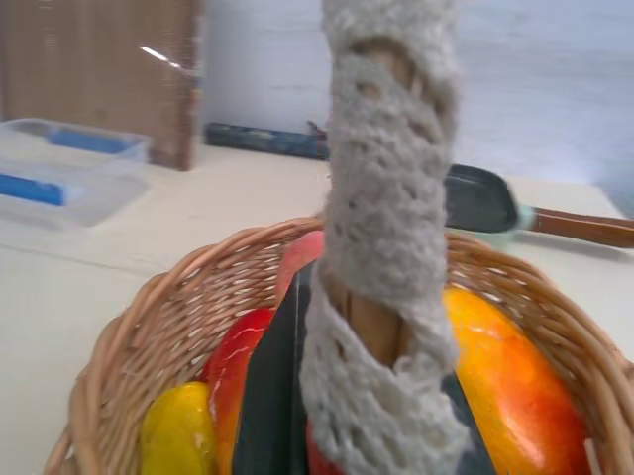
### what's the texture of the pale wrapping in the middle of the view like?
it's rough and knitted-looking, with small holes and gaps in it.

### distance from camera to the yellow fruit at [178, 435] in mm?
Roughly 145mm from the viewpoint.

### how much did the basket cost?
can't tell from a photo

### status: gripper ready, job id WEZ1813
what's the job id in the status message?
it's WEZ1813

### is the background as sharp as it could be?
no, the things at the back of the table look soft and blurry.

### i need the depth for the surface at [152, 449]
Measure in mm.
The depth is 146mm.

